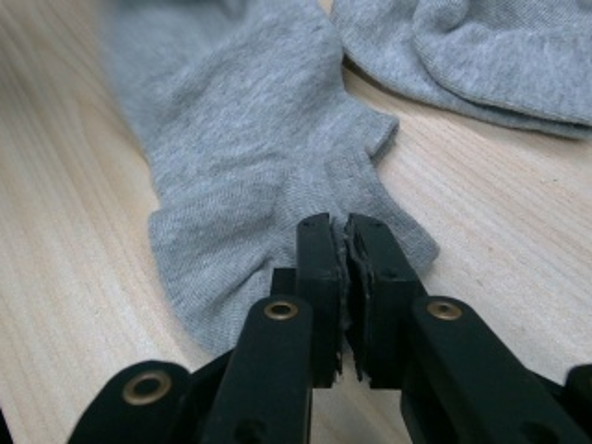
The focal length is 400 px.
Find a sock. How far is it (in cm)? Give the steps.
Pixel: (263, 143)
Edge pixels: (155, 182), (377, 111)
Span in pixels = √((377 - 155)² + (182 - 111)²) = 233 px
Actual span ≈ 7.4 cm
Depth = focal length × actual span / span in pixels = 400 × 7.4 / 233 = 12.7 cm
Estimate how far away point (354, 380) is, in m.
0.099
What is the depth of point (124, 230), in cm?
13.3
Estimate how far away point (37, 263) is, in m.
0.132
